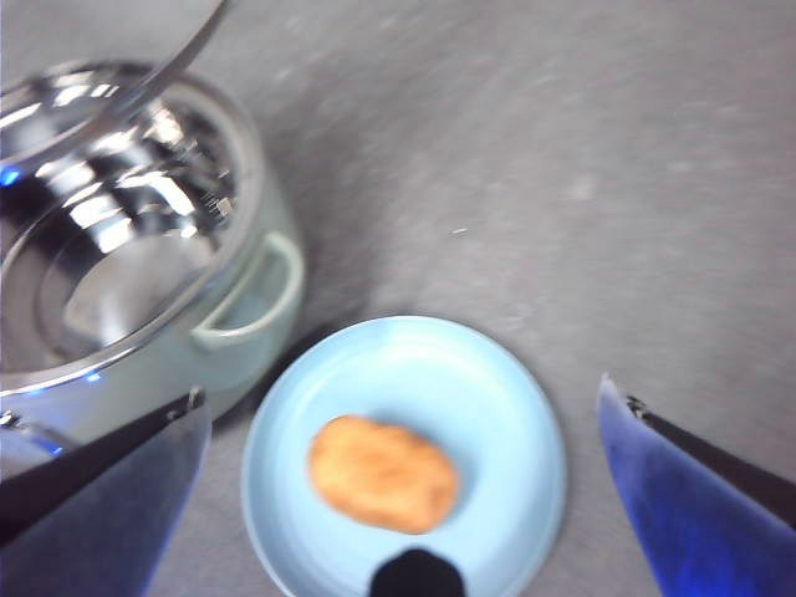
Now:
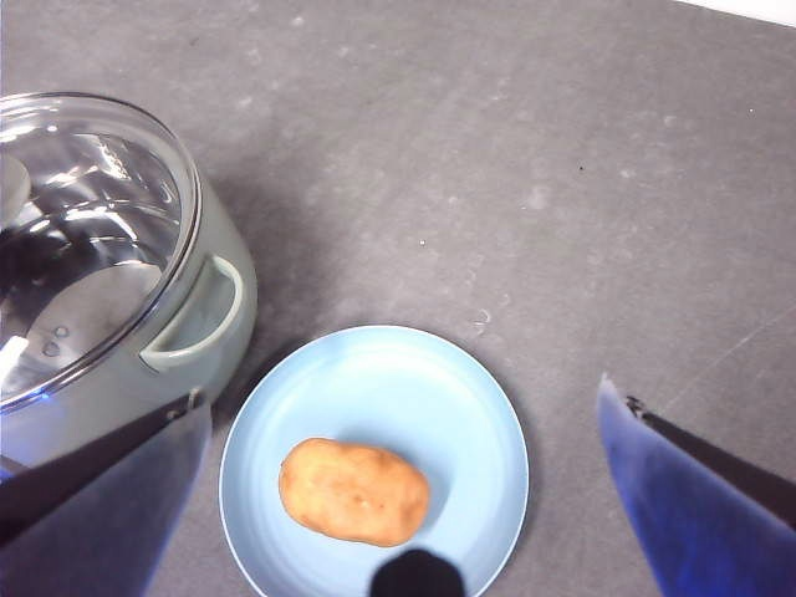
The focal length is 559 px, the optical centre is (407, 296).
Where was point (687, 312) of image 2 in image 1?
[735, 317]
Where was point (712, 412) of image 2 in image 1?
[755, 423]
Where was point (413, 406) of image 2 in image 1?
[445, 398]
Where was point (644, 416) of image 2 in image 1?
on the gripper
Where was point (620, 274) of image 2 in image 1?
[666, 273]
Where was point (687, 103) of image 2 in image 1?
[747, 94]
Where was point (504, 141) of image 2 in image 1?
[551, 126]
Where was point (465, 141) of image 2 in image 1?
[510, 124]
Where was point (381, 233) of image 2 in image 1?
[419, 218]
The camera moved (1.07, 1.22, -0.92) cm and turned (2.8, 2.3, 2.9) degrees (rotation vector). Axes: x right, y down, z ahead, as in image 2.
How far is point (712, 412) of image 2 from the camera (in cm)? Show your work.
Match in image 1: (755, 423)
Lens distortion: small
With the camera's turn undone = (755, 423) rotated by (-2.8, -2.3, -2.9) degrees = (735, 432)
Parallax in x = 735 − 712 = 23 px
Pixels from centre = 735 − 407 = 328 px
Depth = (focal length × move right − pixels from centre × move ahead) ÷ parallax = (559 × 1.07 − 328 × (-0.92)) ÷ 23 = (598.13 − (-301.76)) ÷ 23 = 899.89 ÷ 23 = 39.1 cm
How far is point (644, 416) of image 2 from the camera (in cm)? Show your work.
Match in image 1: it moves with the camera, so can't triangulate
Depth ≈ 9.1 cm
